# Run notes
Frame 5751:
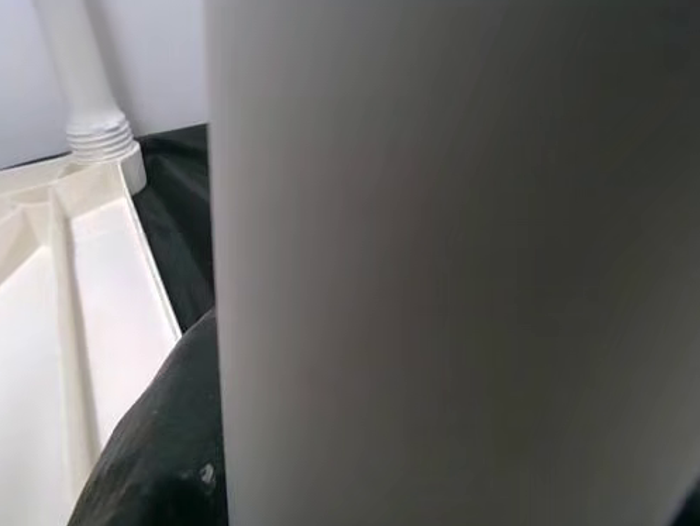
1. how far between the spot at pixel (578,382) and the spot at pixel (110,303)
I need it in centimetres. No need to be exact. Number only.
37
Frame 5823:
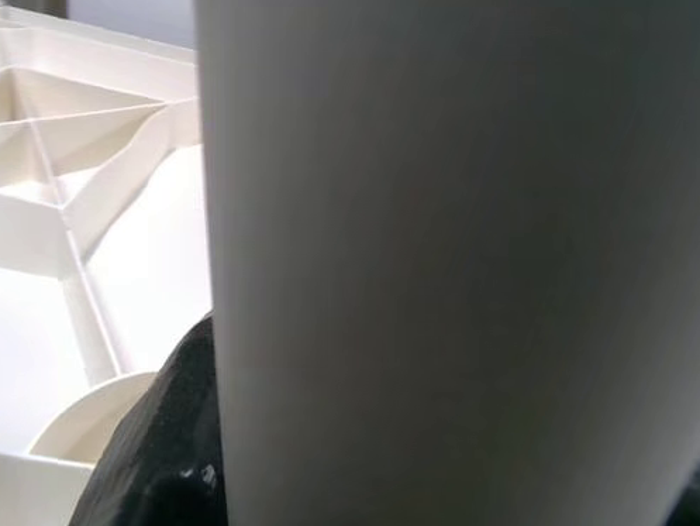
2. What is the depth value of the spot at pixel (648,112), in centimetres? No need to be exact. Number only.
4
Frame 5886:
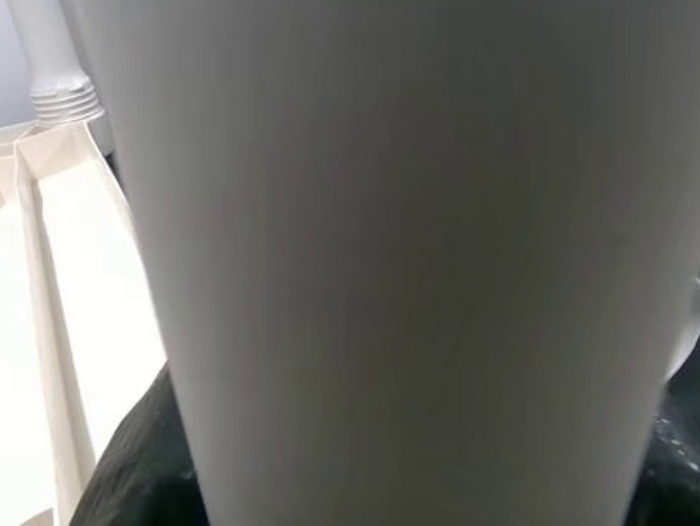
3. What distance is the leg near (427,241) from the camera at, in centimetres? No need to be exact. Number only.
5
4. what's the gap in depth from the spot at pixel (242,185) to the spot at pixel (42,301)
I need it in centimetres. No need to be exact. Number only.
26
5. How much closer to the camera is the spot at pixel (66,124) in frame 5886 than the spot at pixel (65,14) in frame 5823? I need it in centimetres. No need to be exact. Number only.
9
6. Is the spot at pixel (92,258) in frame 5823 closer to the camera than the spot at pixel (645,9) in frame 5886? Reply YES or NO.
NO
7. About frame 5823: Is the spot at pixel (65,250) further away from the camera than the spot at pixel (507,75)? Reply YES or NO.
YES
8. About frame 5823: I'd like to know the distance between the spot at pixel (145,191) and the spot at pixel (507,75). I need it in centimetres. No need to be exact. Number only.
31
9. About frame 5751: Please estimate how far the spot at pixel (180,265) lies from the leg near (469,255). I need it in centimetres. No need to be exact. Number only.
40
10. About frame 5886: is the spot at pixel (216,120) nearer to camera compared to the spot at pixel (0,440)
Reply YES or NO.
YES
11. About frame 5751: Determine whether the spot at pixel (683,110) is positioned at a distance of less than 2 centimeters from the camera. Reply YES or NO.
NO
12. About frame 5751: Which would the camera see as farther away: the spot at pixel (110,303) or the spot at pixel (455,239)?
spot at pixel (110,303)
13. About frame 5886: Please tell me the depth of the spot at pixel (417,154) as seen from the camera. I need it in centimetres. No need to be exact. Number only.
4
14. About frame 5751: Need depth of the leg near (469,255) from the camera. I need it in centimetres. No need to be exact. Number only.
5
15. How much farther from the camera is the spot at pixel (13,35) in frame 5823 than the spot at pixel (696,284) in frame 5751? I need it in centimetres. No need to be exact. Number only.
38
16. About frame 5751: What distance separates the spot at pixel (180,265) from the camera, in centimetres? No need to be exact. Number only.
43
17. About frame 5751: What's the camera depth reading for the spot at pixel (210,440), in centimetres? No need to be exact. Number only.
6
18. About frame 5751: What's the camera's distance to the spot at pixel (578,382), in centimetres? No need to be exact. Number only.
6
